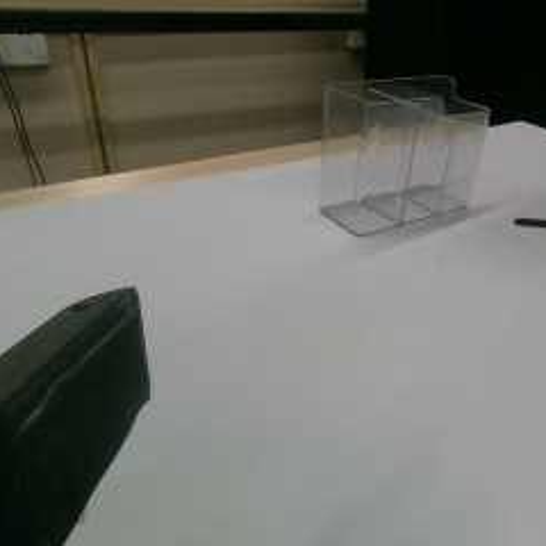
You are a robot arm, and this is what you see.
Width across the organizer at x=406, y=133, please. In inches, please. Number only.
5.1
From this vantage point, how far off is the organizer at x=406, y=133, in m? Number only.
0.346
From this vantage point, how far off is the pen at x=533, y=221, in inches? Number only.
16.1
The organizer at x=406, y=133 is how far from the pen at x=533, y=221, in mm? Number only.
143
